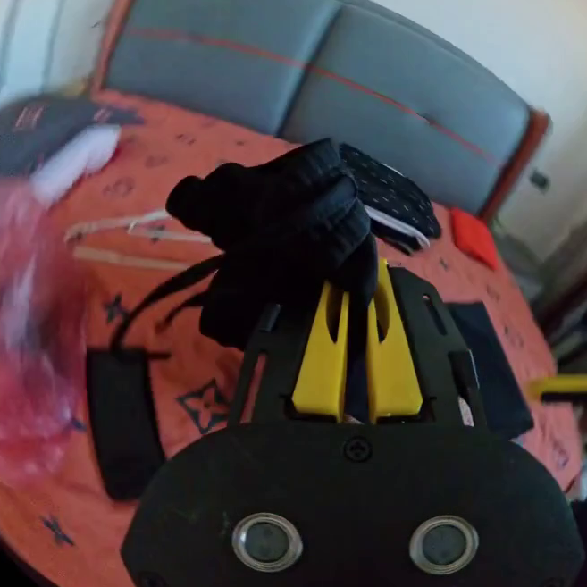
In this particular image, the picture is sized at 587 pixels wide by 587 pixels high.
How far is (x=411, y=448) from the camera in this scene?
0.155ft

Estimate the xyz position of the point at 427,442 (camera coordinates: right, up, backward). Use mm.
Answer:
(28, -36, -47)

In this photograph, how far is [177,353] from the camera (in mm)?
329

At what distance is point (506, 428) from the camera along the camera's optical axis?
1.019 ft

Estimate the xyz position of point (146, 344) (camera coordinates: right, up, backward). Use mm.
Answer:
(-207, -75, -328)

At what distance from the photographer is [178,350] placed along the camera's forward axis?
332 millimetres

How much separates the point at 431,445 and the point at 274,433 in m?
0.036

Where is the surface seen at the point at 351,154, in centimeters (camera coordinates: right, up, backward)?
(15.6, 40.2, -63.9)

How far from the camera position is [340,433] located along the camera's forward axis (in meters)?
0.054

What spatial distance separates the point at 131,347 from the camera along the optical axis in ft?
1.044

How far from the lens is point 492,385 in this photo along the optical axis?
14.16 inches

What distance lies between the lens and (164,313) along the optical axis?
1.160 ft

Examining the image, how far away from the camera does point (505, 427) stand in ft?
1.021
